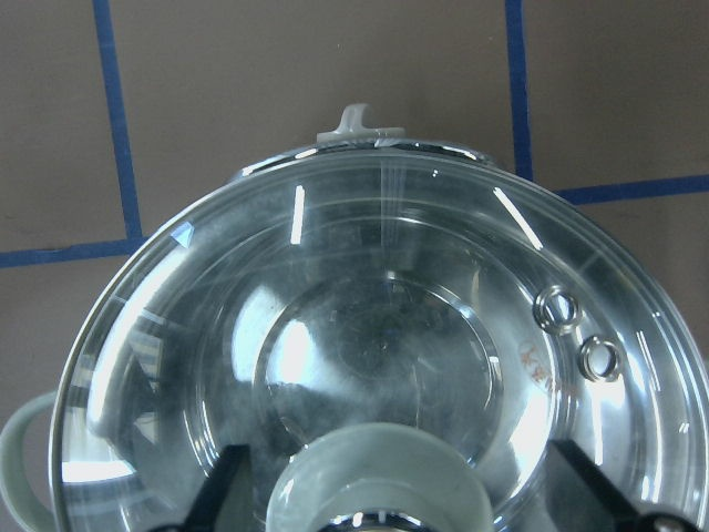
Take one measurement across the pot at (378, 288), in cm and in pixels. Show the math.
Actual size ≈ 20.8 cm
Edge pixels: (88, 318), (680, 318)
Apparent size = 680 − 88 = 592 px
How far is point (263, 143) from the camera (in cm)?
31.1
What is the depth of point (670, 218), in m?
0.305
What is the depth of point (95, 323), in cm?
18.4
